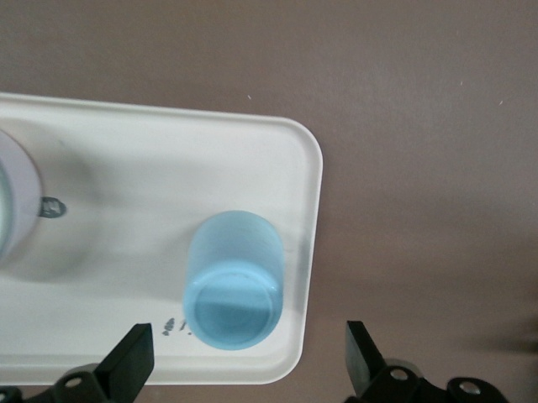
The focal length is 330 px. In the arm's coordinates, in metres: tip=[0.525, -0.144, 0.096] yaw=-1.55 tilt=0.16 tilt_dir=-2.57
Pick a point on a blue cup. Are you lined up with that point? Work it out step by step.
Blue cup: at (233, 290)
Where the gripper would land: (250, 315)
Gap right in the picture ~ -0.009 m
Gap up in the picture ~ 0.014 m
Picture right, in the arm's axes = (cos(yaw), sin(yaw)) = (cos(-1.55), sin(-1.55)) = (0.021, -1.000)
Picture up, in the arm's axes = (-sin(yaw), cos(yaw)) = (1.000, 0.021)
Move = gap right * picture right + gap up * picture up = -0.009 * (0.021, -1.000) + 0.014 * (1.000, 0.021) = (0.014, 0.009) m
Goal = tip + move = (0.525, -0.144) + (0.014, 0.009) = (0.539, -0.135) m
Distance to move = sqrt(0.014**2 + 0.009**2) = 0.017 m
Lined up (within 0.02 m)? 0.017 < 0.02, so yes
